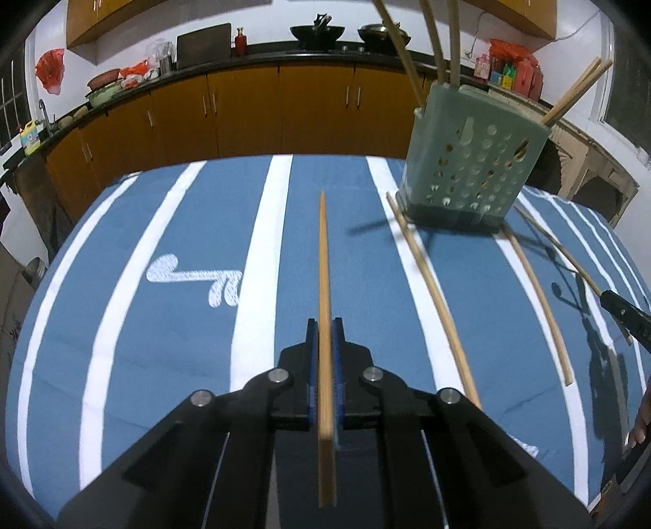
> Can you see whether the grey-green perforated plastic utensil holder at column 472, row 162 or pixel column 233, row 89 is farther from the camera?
pixel column 233, row 89
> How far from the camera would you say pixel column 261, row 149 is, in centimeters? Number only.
130.2
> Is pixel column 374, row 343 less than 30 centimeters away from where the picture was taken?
Yes.
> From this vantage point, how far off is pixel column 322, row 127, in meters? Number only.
1.219
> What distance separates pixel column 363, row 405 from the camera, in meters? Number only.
0.069
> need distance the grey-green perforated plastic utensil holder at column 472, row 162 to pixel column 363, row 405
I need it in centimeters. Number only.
21.5
